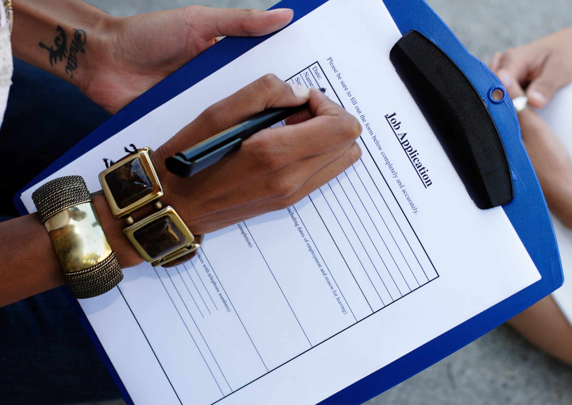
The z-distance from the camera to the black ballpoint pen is 228 mm.
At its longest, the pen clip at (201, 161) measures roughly 38 mm.
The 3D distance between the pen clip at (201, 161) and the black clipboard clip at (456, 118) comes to 154 mm.
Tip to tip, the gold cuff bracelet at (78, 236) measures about 72 mm.
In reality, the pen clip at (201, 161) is 6 mm wide.
